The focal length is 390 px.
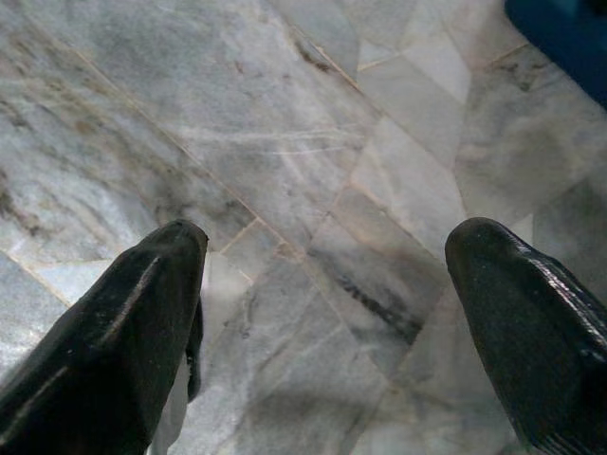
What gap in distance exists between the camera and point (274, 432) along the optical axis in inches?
25.57

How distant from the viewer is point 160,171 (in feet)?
2.128

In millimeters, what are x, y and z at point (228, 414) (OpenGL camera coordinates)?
(-128, -315, -636)

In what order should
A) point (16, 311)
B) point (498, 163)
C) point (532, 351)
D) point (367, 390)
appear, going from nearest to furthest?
point (532, 351), point (16, 311), point (367, 390), point (498, 163)

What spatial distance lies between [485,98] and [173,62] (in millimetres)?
646

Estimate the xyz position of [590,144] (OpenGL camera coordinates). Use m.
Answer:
(0.661, 0.190, -0.878)

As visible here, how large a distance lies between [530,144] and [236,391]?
80.0 centimetres

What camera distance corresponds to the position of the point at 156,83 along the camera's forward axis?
660mm

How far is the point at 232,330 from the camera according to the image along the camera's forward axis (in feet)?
2.125

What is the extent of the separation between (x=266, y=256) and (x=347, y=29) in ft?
1.550

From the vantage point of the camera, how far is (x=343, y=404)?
0.677 meters

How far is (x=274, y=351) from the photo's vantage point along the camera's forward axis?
0.659 meters

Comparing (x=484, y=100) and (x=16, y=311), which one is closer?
(x=16, y=311)

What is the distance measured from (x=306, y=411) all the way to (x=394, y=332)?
210 mm

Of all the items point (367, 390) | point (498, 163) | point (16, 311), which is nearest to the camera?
point (16, 311)

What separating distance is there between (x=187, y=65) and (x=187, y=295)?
68.6cm

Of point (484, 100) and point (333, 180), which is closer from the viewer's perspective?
point (333, 180)

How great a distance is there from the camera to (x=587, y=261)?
2.811ft

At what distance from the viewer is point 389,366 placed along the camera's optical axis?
699 millimetres

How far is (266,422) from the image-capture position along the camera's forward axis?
0.648 m

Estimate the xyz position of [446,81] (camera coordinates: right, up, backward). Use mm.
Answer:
(298, 304, -799)

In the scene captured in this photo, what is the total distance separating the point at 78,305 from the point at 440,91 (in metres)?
0.850

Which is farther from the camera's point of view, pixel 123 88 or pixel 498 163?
pixel 498 163
